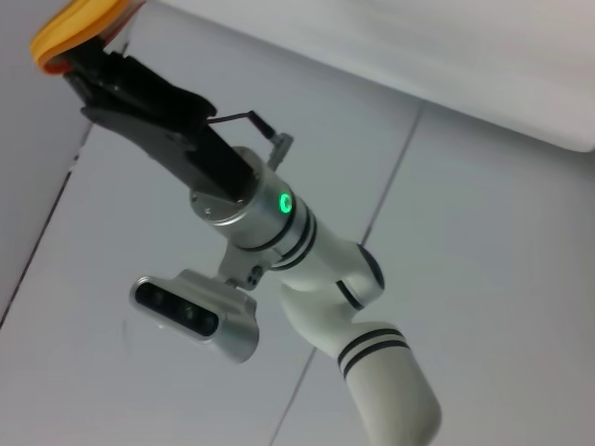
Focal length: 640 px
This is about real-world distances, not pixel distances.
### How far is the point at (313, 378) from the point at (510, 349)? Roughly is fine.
about 248 mm

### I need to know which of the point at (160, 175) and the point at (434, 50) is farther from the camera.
the point at (160, 175)

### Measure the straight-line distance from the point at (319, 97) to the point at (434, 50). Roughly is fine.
about 222 mm

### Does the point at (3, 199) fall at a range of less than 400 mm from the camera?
no

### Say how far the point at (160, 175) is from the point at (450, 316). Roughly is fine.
about 453 mm

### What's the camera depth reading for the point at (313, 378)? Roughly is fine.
about 832 mm

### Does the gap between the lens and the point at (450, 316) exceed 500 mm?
yes

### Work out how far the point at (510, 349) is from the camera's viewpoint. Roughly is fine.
about 787 mm

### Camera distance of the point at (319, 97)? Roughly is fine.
about 906 mm

